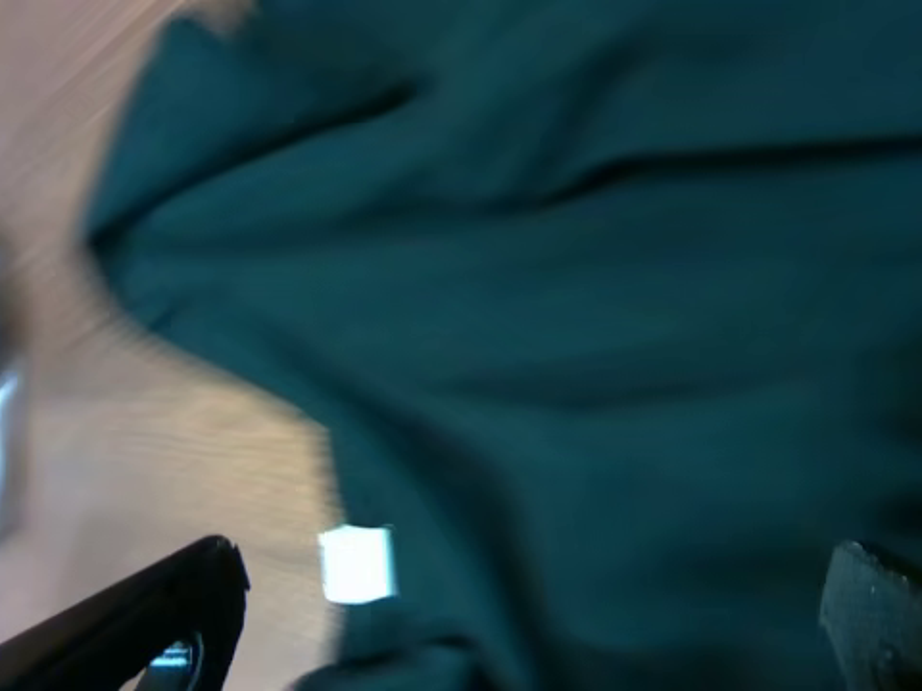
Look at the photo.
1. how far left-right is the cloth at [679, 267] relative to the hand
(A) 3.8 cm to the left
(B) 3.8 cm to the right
(B)
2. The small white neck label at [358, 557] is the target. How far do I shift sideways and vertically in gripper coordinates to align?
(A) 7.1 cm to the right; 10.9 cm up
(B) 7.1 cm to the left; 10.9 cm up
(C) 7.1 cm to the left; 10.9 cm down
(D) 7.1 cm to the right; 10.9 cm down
(C)
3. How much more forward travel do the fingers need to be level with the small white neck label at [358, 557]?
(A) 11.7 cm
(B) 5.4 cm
(A)
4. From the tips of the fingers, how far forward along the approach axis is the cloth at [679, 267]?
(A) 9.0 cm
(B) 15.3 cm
(A)
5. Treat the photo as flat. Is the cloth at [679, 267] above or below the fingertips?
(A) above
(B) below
(A)
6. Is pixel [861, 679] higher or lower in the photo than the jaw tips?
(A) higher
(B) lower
(B)
